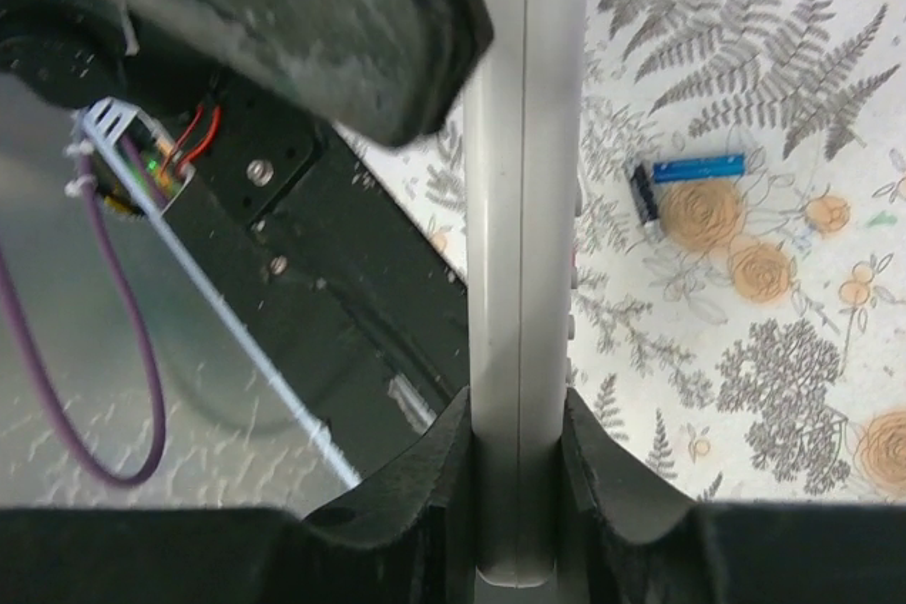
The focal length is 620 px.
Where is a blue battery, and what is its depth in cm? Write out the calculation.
Position in the image: (721, 167)
Opposite edges: (652, 174), (744, 164)
Size in pixels = √((744 - 652)² + (174 - 164)²) = 93 px
Actual size ≈ 4.2 cm
Depth = focal length × actual size / size in pixels = 620 × 4.2 / 93 = 28.0 cm
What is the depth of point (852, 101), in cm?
28.0
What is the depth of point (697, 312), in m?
0.303
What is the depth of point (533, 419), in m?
0.106
